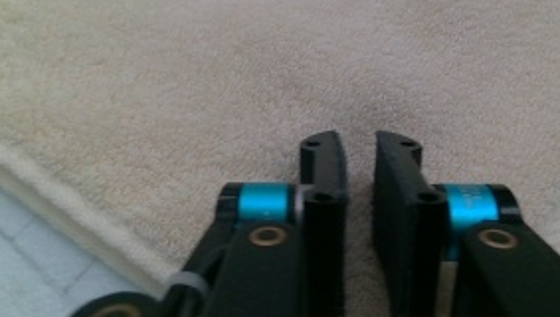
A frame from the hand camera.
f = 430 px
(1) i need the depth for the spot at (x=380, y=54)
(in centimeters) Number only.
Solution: 13.4
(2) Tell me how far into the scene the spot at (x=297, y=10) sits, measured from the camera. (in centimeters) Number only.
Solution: 15.0
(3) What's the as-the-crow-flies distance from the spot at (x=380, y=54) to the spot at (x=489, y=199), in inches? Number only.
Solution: 2.7
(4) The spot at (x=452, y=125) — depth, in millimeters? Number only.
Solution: 109
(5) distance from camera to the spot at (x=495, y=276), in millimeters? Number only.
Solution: 60
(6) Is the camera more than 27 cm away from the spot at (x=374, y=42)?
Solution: no
